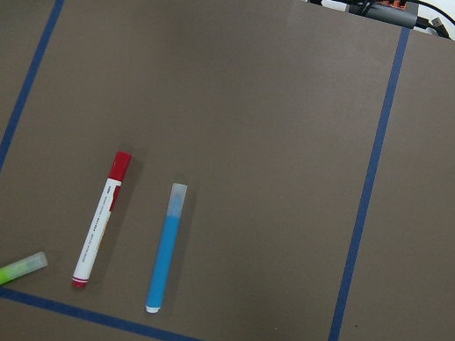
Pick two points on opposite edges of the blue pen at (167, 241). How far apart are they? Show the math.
Actual span ≈ 13.2 cm
Edges: (152, 312), (180, 184)
Apparent span = √((180 - 152)² + (312 - 184)²) = 131 px
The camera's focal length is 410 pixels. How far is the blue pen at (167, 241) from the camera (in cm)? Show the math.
Distance from the camera = focal length · actual span / apparent span = 410 · 13.2 / 131 = 41.3 cm
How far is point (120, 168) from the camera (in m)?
0.43
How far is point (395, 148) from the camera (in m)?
0.46
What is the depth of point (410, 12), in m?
0.56
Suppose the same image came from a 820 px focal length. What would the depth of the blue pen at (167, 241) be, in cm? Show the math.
Distance from the camera = focal length · actual span / apparent span = 820 · 13.2 / 131 = 82.6 cm
